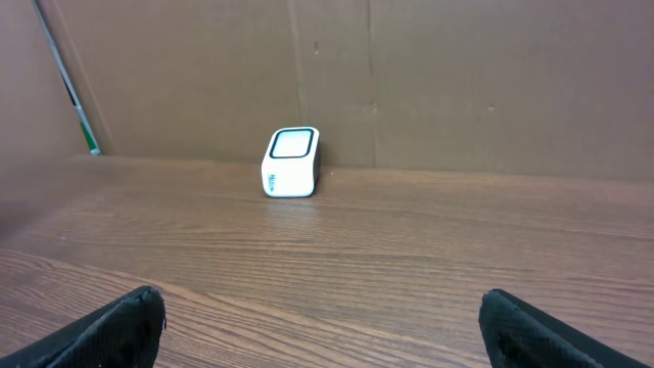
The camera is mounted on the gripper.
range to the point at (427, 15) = 50.9 centimetres
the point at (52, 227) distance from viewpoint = 55.7 centimetres
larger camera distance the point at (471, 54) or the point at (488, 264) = The point at (471, 54)
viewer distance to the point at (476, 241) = 40.6 centimetres
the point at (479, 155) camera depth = 57.0 centimetres
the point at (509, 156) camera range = 55.3 centimetres
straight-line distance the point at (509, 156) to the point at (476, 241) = 22.4 centimetres
